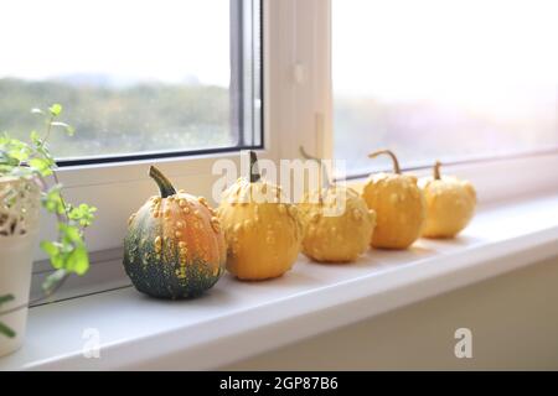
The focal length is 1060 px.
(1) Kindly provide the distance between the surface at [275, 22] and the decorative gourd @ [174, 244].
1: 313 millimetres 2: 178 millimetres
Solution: 1
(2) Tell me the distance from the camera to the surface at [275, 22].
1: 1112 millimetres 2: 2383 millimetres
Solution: 1
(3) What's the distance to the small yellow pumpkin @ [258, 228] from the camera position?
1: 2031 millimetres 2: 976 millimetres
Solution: 2
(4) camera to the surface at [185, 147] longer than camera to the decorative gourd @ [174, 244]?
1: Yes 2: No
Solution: 1
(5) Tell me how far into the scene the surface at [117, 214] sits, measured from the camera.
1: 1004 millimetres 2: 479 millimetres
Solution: 1
